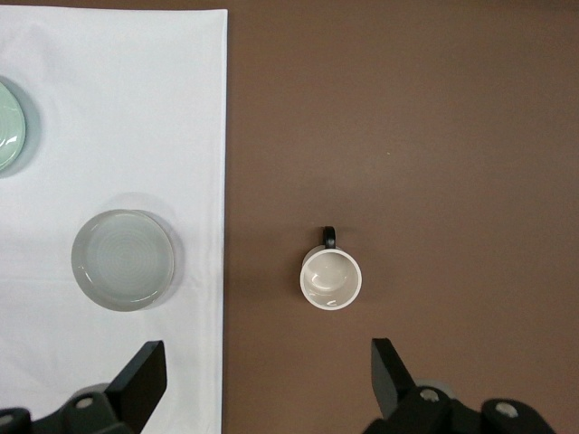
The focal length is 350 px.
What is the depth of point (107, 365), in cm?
64.8
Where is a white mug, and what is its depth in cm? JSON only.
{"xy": [331, 278], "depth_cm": 62.0}
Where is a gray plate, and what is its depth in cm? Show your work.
Pixel: (123, 259)
Edge pixels: (71, 260), (175, 260)
Apparent span = 175 − 71 = 104 px
Physical span ≈ 18.8 cm
Distance from the camera = focal length × physical span ÷ apparent span = 350 × 18.8 ÷ 104 = 63.3 cm
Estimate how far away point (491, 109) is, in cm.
59.2
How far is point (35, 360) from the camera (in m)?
0.652
